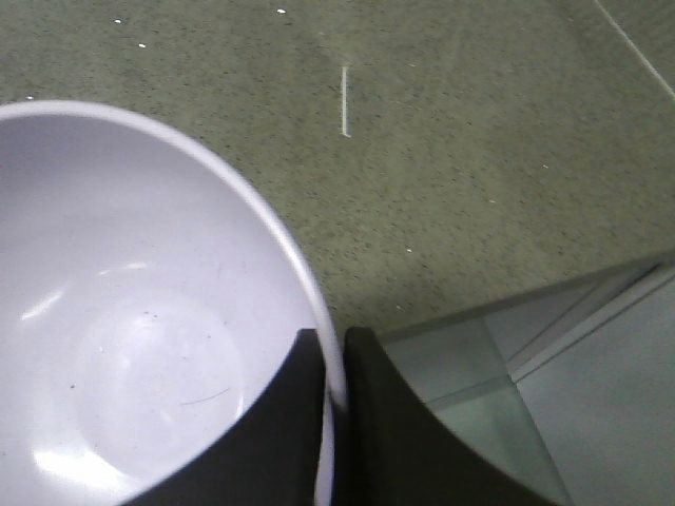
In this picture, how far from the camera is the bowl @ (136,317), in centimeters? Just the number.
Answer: 16.7
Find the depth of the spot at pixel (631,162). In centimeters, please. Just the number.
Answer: 48.0
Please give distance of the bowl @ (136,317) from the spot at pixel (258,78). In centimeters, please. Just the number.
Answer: 40.7
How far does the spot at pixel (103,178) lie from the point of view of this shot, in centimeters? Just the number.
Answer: 14.8
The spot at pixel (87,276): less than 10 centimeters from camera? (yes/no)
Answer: No
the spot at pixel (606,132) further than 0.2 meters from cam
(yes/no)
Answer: Yes
